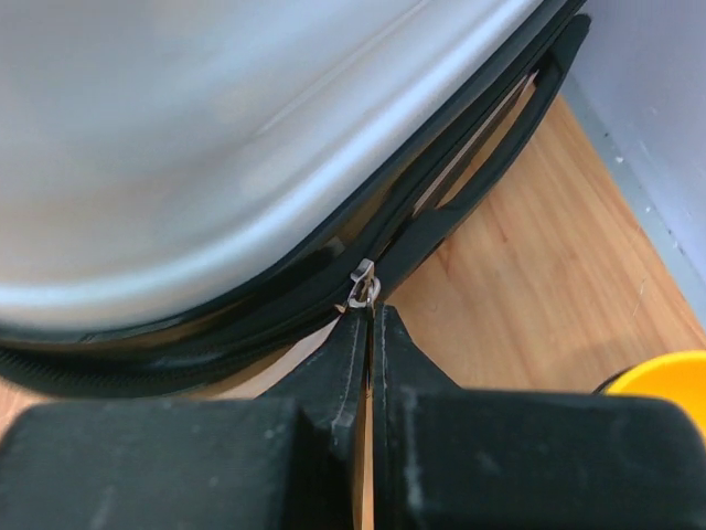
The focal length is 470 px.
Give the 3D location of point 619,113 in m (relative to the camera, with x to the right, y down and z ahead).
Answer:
(0.197, -0.112, 0.339)

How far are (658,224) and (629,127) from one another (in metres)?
0.074

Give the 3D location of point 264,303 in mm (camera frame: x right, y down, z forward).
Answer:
(-28, 12, 152)

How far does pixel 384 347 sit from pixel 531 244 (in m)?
0.210

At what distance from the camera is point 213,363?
150 millimetres

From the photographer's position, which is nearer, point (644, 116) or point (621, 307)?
point (621, 307)

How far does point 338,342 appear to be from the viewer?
0.360 feet

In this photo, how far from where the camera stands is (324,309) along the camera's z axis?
15.0cm

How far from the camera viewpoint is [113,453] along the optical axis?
3.3cm

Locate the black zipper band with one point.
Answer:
[237, 309]

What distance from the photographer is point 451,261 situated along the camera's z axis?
277 mm

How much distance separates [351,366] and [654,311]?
0.833ft

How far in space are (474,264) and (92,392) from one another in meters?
0.204

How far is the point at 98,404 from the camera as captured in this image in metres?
0.035

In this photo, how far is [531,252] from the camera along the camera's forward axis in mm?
284

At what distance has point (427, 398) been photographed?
3.5 cm

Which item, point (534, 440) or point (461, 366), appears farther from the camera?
point (461, 366)
